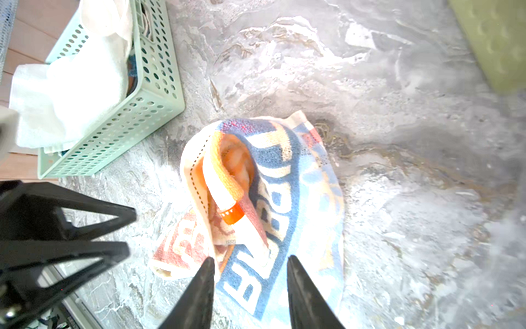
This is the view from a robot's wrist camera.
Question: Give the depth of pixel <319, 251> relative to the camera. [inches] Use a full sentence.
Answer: In camera coordinates, pixel <319, 251> has a depth of 6.4 in.

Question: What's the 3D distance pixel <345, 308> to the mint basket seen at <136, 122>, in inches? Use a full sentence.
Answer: The real-world distance between pixel <345, 308> and the mint basket seen at <136, 122> is approximately 13.4 in.

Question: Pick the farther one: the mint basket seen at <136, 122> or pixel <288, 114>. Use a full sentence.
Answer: Comparing pixel <288, 114> and the mint basket seen at <136, 122>, the more distant object is the mint basket seen at <136, 122>.

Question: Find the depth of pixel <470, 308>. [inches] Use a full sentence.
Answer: Pixel <470, 308> sits 5.3 in from the camera.

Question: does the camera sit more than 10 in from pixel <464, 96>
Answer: No

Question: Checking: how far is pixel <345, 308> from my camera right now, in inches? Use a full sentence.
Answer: Seen from the camera, pixel <345, 308> lies at a depth of 6.7 in.

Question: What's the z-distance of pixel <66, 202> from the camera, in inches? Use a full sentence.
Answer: Seen from the camera, pixel <66, 202> lies at a depth of 6.2 in.

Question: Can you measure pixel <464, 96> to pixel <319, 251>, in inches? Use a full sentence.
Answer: The Euclidean distance from pixel <464, 96> to pixel <319, 251> measures 6.6 in.

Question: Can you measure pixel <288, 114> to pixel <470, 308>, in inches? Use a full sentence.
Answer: Pixel <288, 114> and pixel <470, 308> sit about 8.2 in from each other.

